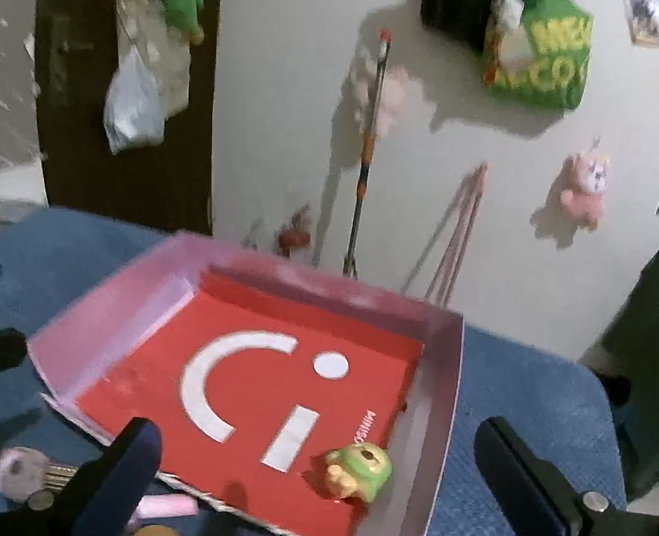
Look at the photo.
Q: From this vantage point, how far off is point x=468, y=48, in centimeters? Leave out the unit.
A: 103.3
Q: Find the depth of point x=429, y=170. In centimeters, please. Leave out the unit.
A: 128.0
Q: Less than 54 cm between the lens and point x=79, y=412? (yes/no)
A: Yes.
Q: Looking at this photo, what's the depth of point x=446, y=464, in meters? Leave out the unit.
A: 0.274
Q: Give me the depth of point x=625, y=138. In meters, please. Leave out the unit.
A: 0.950
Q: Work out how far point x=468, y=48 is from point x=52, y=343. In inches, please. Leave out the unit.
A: 50.9
